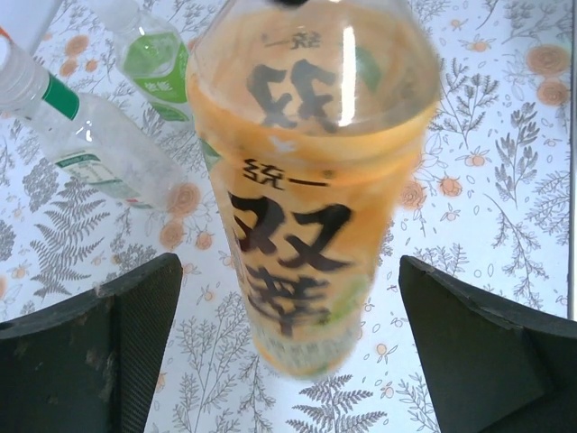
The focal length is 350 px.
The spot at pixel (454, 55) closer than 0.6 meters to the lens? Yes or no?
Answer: yes
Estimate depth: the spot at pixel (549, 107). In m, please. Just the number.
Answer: 0.343
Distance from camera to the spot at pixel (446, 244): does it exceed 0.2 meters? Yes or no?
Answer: yes
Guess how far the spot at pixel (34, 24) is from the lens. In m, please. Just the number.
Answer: 0.570
